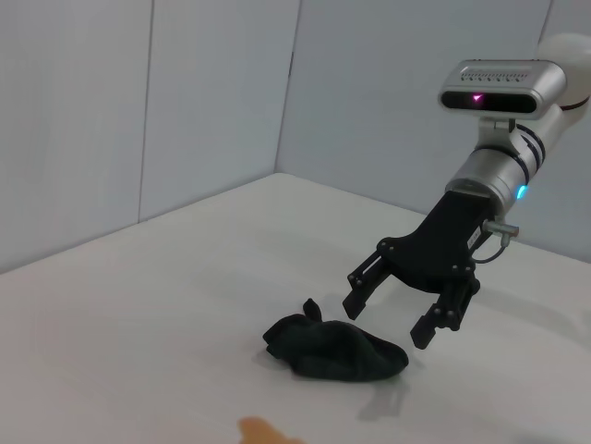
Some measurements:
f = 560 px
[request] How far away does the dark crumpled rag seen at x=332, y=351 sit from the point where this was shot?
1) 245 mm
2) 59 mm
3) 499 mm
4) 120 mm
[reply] 3)
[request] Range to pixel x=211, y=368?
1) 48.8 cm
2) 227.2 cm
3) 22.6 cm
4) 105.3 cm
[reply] 1)
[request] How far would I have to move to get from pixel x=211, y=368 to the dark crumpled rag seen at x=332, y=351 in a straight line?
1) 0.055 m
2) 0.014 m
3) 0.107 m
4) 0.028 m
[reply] 3)
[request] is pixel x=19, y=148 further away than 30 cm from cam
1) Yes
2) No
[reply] 1)
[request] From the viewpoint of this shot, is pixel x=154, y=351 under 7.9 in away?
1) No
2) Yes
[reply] 1)
